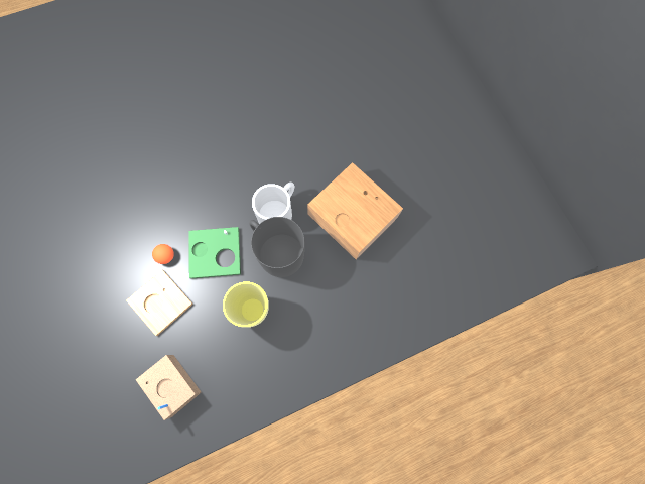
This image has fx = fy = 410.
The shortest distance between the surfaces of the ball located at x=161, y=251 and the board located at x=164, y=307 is 0.4 inches.
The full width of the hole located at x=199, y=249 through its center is 1.2 inches.
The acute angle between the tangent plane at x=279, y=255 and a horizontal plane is 0 degrees.
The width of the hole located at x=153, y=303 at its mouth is 1.5 inches.
